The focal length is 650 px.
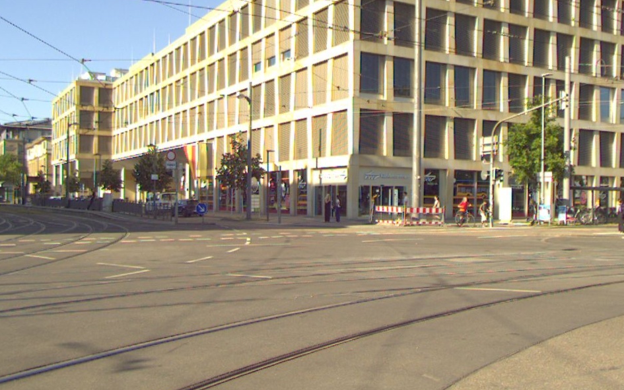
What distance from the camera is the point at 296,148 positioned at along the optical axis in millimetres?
50592

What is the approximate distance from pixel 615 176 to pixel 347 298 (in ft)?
181

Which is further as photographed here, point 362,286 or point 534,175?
point 534,175

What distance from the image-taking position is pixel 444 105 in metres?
47.8

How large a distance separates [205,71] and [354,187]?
29.8m

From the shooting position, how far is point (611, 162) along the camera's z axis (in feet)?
188

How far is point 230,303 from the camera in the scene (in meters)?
8.33

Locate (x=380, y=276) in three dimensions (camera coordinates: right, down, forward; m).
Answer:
(1.18, 1.36, 11.43)

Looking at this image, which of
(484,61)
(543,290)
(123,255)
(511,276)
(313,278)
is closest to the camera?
(543,290)

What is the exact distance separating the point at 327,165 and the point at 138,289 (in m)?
37.4

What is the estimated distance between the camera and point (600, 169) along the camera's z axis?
5692cm

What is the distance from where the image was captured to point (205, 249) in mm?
15774

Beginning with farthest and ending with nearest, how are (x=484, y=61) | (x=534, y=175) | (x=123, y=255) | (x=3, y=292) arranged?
(x=484, y=61)
(x=534, y=175)
(x=123, y=255)
(x=3, y=292)

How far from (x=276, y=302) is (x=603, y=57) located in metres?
56.7

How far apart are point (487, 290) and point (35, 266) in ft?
26.3

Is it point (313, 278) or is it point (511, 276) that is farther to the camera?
point (511, 276)

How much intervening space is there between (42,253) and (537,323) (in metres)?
11.1

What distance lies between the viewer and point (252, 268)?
12.1 m

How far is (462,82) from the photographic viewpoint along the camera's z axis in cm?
4901

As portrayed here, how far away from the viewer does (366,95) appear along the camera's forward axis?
44200 millimetres

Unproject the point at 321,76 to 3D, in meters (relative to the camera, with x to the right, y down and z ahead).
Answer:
(0.67, -8.34, 47.42)

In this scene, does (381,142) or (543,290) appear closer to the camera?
(543,290)

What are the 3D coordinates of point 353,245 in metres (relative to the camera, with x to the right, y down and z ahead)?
(1.12, 1.34, 17.80)
